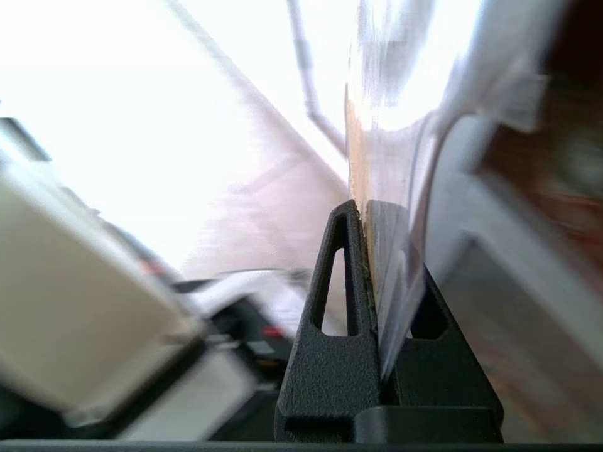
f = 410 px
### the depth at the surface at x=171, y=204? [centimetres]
151 centimeters

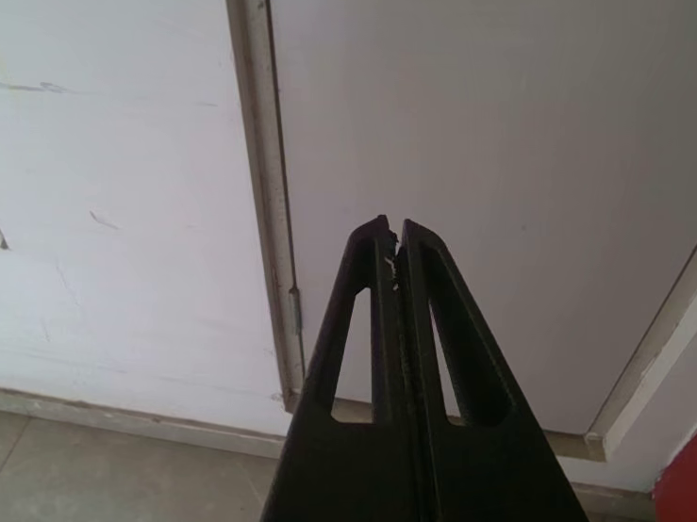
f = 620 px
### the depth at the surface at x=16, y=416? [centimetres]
127 centimeters

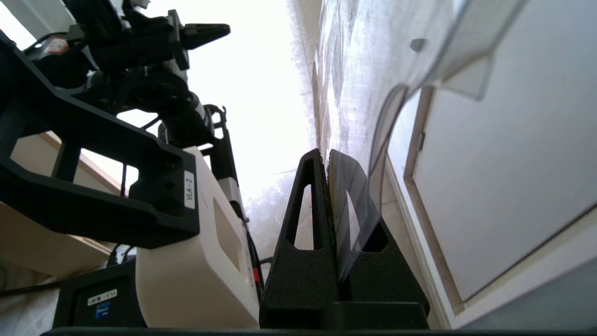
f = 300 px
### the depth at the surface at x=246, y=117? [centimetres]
197 centimeters

